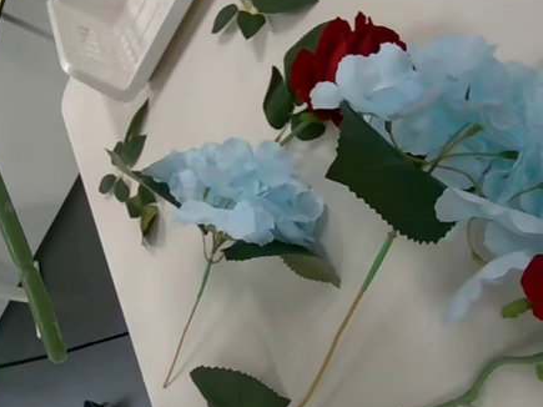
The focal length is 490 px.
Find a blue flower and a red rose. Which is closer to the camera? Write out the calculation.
Blue flower: at (234, 189), depth ≈ 39.4 cm
Red rose: at (337, 39), depth ≈ 35.3 cm
Comparison: 35.3 < 39.4
Answer: red rose
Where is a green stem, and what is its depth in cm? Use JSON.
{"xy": [473, 393], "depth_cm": 29.3}
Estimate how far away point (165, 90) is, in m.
0.69
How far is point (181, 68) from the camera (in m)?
0.67
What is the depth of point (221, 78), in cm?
58.3
